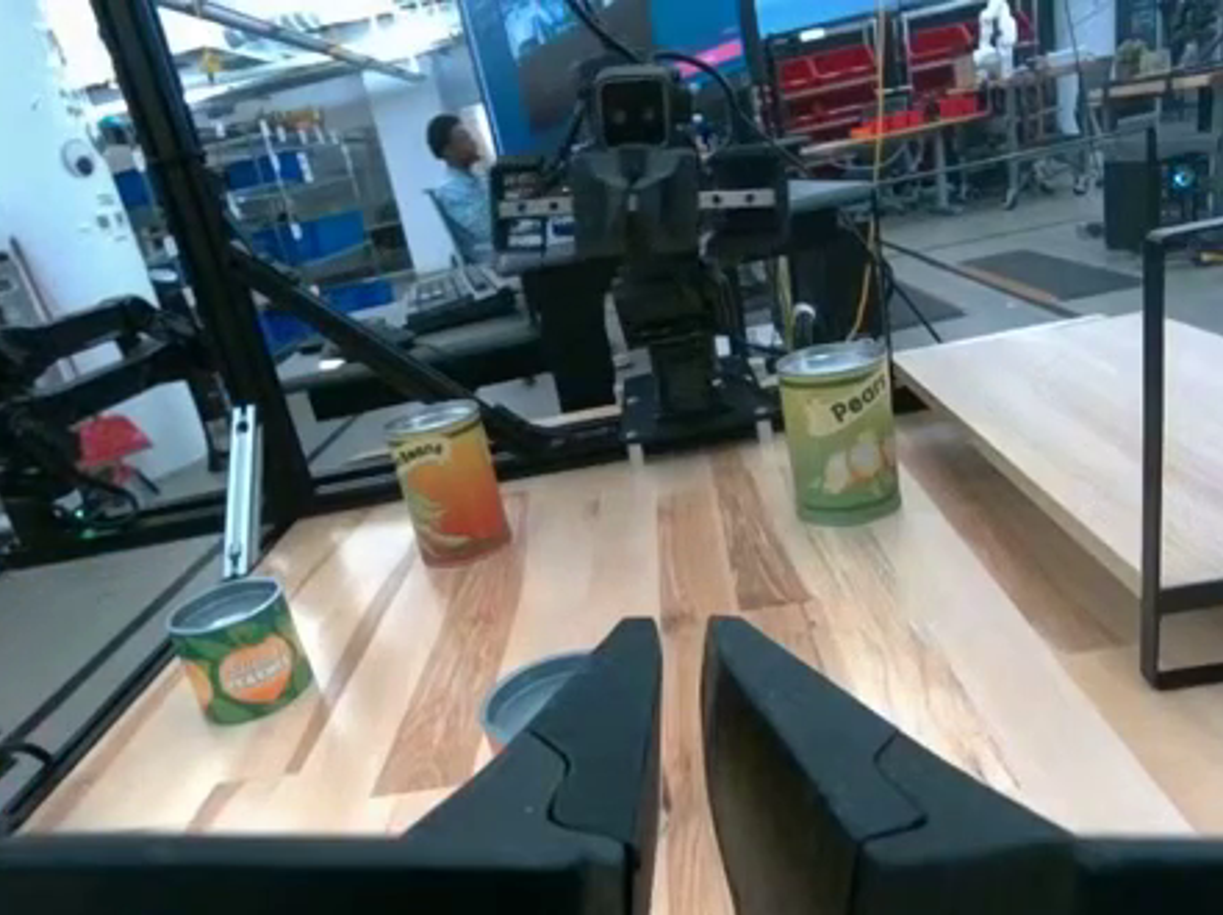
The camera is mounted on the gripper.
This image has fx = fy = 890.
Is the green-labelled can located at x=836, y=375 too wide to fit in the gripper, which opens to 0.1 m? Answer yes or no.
No
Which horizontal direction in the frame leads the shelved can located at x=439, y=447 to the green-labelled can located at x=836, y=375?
Right
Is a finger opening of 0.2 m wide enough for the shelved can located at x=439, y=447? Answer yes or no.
Yes
